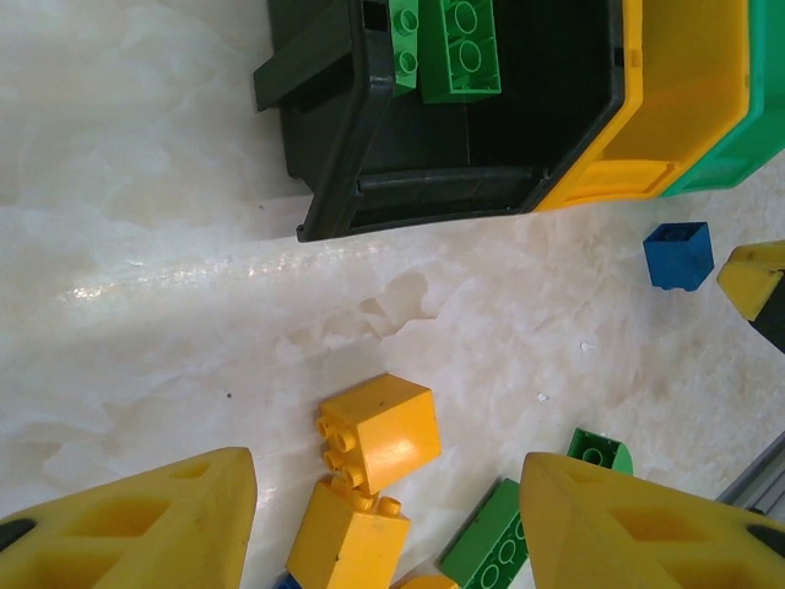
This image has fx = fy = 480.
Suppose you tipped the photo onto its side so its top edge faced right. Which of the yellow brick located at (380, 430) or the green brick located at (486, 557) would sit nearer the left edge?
the green brick

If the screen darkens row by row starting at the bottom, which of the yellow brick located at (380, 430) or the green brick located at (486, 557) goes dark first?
the green brick

